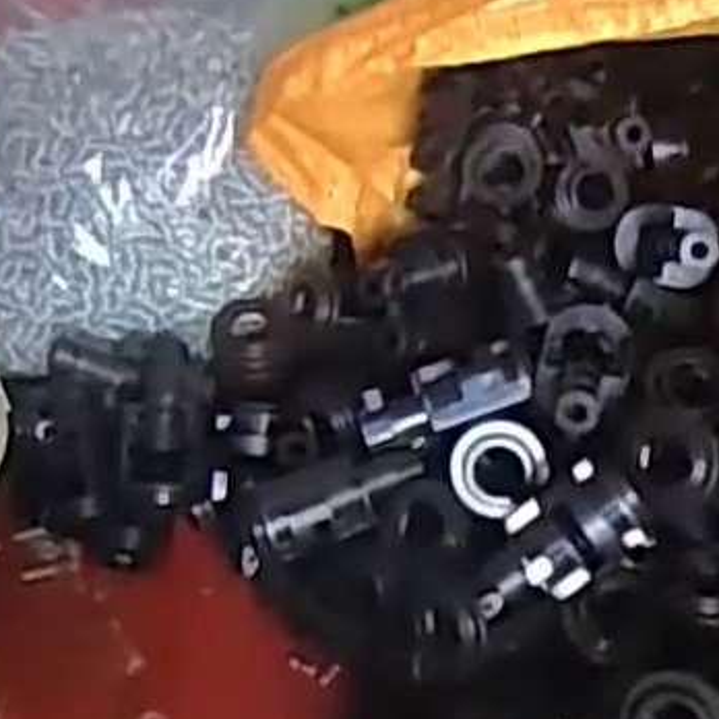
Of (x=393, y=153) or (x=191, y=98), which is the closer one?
(x=191, y=98)

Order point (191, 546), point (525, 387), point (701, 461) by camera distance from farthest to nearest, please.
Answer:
point (191, 546) → point (525, 387) → point (701, 461)

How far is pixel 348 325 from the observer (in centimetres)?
40.7

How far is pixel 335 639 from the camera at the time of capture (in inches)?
15.79

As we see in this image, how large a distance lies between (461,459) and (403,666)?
0.192 feet

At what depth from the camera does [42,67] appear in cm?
44.4

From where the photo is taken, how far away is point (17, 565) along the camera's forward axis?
0.44 m

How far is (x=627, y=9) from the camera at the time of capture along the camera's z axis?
13.57 inches

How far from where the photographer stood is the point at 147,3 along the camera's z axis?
45.2cm

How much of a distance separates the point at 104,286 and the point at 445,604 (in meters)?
0.15

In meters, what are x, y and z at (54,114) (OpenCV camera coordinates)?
(-0.099, -0.079, 0.427)

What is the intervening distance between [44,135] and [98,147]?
0.070 feet

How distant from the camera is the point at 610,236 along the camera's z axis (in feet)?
1.52

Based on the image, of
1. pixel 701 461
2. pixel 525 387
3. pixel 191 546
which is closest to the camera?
pixel 701 461

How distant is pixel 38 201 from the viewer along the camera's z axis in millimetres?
424

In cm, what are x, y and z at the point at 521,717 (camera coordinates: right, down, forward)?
(4.3, 9.5, 36.2)

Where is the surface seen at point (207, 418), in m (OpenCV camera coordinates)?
(-0.048, 0.018, 0.420)

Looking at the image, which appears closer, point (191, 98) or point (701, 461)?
point (701, 461)

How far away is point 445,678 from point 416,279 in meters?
0.13

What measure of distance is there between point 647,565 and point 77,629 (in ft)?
0.59

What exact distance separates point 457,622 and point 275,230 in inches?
5.94

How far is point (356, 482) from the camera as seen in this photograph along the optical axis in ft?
1.27

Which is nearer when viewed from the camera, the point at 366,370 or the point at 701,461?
the point at 701,461
